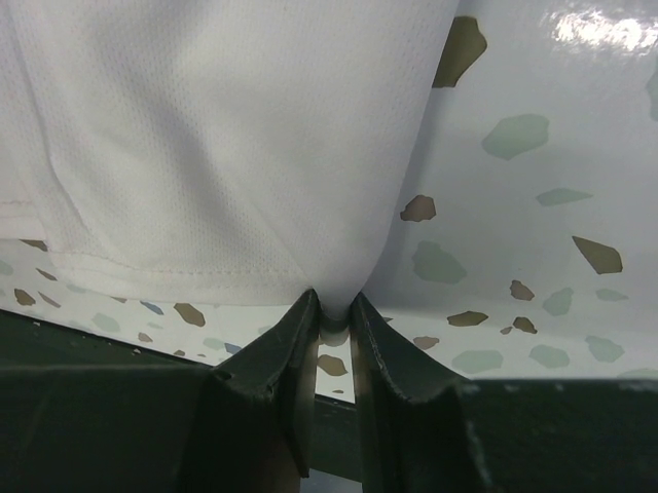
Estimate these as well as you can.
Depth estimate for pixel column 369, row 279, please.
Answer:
14.1 centimetres
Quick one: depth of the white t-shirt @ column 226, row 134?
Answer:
10.9 centimetres
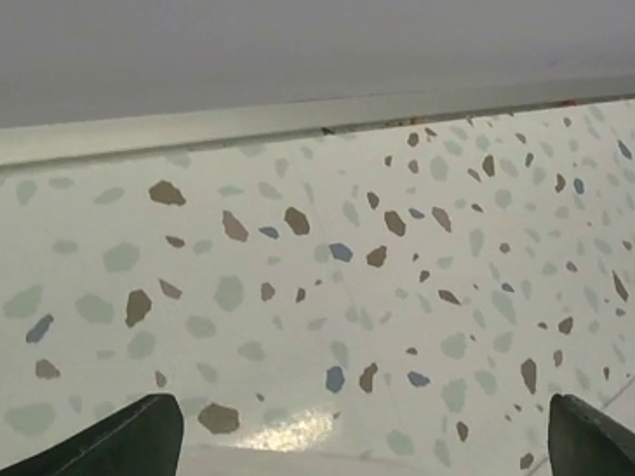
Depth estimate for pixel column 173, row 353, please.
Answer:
35.3 centimetres
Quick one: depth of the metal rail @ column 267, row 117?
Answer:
44.4 centimetres
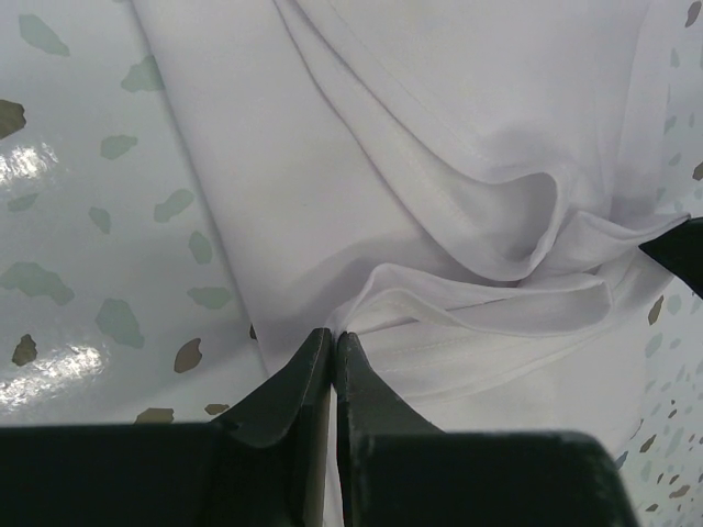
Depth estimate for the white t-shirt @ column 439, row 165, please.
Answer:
16.9 centimetres
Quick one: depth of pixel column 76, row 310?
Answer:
13.4 centimetres
